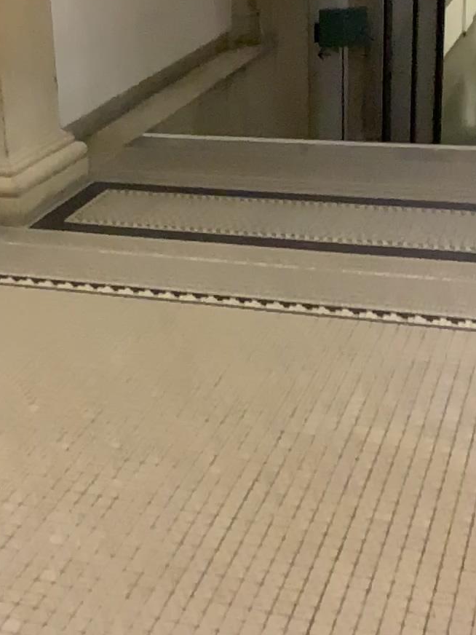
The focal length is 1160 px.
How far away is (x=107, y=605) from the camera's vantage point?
99.9 inches

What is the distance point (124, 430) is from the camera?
324 centimetres

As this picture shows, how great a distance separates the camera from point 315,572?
263 cm

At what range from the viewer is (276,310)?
3993 mm

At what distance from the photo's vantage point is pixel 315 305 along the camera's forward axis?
13.2ft

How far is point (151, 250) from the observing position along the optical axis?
14.8ft

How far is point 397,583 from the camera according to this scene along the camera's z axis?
102 inches

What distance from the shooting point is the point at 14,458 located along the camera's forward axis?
10.2 feet

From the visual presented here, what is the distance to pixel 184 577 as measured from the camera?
262 centimetres
